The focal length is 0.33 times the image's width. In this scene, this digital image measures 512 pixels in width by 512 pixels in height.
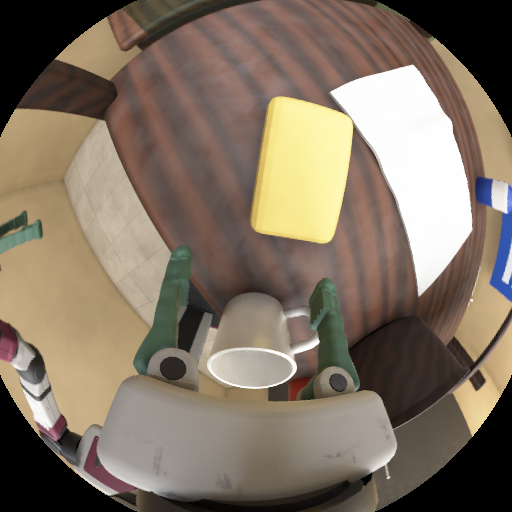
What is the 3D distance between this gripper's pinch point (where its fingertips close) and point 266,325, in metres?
0.049

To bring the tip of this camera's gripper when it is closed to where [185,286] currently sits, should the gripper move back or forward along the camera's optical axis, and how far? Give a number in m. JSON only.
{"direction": "back", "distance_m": 0.042}

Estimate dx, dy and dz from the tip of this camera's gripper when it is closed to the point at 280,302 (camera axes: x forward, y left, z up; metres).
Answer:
(0.071, -0.031, -0.041)

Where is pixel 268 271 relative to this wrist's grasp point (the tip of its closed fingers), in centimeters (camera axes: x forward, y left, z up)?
(5.4, -1.4, 0.0)

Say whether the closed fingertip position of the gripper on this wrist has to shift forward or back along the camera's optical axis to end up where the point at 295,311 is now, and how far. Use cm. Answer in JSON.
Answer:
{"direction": "forward", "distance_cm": 4.5}

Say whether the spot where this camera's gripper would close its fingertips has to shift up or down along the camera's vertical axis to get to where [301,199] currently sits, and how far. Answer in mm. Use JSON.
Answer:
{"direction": "up", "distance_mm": 63}

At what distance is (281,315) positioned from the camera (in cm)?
17.6

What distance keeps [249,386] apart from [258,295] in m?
0.109

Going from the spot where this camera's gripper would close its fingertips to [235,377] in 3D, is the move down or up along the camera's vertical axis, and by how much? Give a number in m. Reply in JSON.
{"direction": "down", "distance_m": 0.121}

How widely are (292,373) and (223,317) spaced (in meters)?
0.094

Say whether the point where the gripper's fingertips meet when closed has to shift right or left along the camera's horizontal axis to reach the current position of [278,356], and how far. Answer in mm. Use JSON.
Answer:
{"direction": "right", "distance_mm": 27}

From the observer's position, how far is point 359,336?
0.236 meters

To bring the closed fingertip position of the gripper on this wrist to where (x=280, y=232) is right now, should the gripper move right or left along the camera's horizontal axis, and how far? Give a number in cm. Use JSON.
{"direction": "right", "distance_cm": 2.1}

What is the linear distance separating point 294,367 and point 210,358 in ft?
0.252

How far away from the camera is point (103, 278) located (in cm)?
109.8

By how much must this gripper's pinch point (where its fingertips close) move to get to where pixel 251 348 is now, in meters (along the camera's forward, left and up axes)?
(-0.015, 0.003, -0.055)

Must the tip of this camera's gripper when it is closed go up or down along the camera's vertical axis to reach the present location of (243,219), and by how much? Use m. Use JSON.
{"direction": "up", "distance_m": 0.054}

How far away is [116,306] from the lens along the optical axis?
3.687 ft

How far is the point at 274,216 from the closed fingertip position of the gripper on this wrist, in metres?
0.052

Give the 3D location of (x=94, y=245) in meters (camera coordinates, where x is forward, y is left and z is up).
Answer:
(1.051, 1.471, 0.096)
